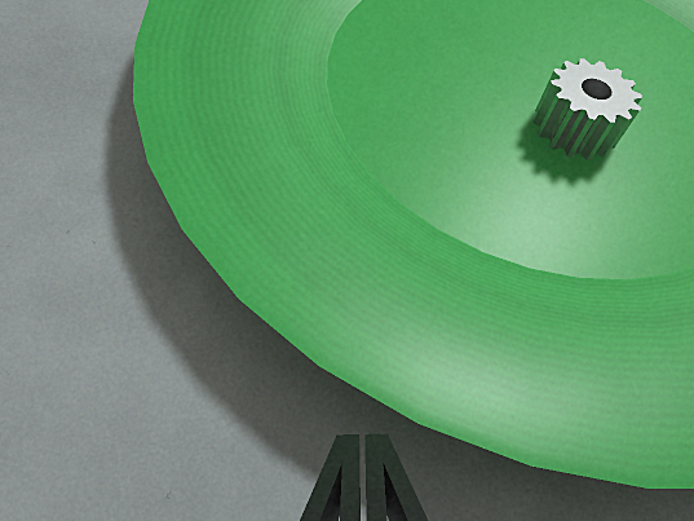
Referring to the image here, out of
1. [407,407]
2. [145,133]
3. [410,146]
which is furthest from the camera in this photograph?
[410,146]

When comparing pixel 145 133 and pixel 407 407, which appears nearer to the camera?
pixel 407 407

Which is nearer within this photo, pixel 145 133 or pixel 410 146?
pixel 145 133

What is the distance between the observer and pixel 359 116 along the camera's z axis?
163 millimetres

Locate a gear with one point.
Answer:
(583, 114)

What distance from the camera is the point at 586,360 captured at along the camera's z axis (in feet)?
0.39

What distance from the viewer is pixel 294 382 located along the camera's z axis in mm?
123

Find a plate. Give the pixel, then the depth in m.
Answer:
(465, 217), 0.146 m

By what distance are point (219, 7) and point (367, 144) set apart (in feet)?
0.21

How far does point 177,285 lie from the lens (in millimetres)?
134

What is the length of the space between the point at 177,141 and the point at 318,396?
0.07 meters

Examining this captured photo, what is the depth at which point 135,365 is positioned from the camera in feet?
0.40

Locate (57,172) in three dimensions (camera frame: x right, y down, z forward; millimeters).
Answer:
(-76, -23, 149)

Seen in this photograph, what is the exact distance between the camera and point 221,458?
4.45 inches

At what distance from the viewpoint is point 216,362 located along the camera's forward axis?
0.12 meters

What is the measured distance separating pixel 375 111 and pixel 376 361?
0.277 feet

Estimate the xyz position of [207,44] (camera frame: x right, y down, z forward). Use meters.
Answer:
(-0.040, -0.061, 0.160)

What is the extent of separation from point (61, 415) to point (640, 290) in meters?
0.14

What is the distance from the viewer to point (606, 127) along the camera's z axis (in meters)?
0.15
